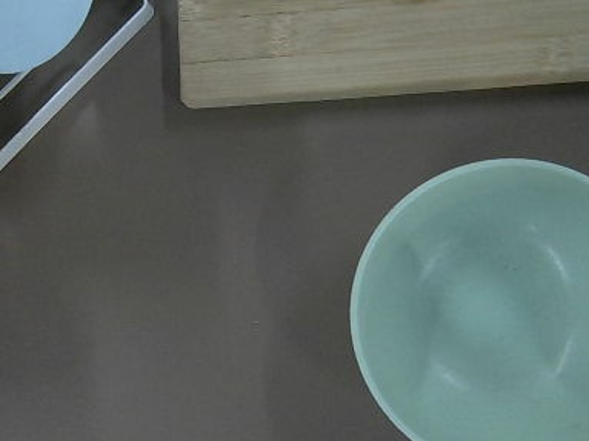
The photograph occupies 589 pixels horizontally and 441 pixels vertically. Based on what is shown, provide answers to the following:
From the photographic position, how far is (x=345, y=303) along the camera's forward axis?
375mm

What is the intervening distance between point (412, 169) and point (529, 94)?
0.069m

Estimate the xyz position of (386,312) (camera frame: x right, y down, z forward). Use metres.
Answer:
(0.044, 0.044, 0.345)

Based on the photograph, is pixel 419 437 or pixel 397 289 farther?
pixel 397 289

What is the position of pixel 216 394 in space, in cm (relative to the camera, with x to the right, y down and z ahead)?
(-4.2, 9.2, 37.5)

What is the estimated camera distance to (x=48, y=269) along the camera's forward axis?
0.387 meters

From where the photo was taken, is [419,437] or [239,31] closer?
[419,437]

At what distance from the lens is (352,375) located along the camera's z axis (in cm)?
37.1

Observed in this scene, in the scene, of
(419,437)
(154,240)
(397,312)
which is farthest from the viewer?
(154,240)

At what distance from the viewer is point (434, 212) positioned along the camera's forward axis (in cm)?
34.1

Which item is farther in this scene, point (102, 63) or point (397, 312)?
point (102, 63)

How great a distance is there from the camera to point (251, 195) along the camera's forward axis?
0.382 m

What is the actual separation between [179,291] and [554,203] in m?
0.192

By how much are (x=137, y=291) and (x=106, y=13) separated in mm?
154

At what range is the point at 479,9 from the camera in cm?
36.6

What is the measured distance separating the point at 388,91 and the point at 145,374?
0.643 feet

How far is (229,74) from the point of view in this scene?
0.372 metres

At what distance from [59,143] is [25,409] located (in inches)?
5.84

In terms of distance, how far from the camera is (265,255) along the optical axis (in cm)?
37.9

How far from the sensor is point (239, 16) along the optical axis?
0.374m

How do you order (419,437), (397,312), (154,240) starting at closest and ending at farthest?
(419,437) → (397,312) → (154,240)

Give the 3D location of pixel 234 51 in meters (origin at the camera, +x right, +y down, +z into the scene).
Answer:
(-0.031, -0.088, 0.373)

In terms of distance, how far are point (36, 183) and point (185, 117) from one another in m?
0.092
